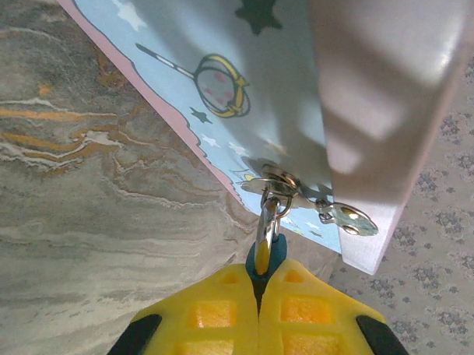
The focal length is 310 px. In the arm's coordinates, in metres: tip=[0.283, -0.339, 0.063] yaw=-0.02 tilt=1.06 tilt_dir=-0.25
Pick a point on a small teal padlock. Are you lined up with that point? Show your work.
Small teal padlock: at (268, 254)
Where the gripper would land if lowered vertically: (150, 227)
Offset right in the image ≈ 0.004 m
Offset up in the image ≈ 0.010 m (as if seen from straight overhead; perspective puts the point's pixel below the landing spot)
Image right, in the arm's axes = (cos(yaw), sin(yaw)) = (cos(-0.02), sin(-0.02)) = (1.000, -0.020)
Image up, in the arm's axes = (-sin(yaw), cos(yaw)) = (0.020, 1.000)
Move = offset right * image right + offset up * image up = 0.004 * (1.000, -0.020) + 0.010 * (0.020, 1.000) = (0.004, 0.010) m
Goal = tip + move = (0.283, -0.339) + (0.004, 0.010) = (0.287, -0.329) m
Distance to move = sqrt(0.004^2 + 0.010^2) = 0.011 m
Lined up (within 0.02 m)? 0.011 < 0.02, so yes
